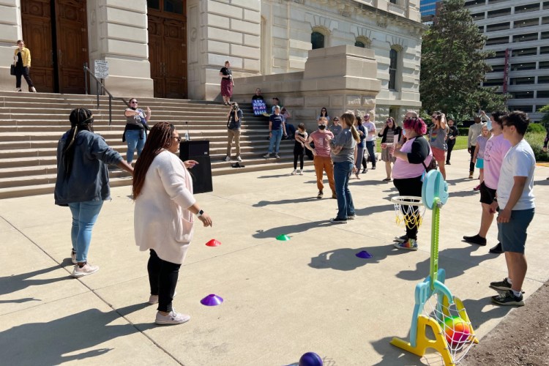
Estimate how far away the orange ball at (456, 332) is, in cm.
332.6
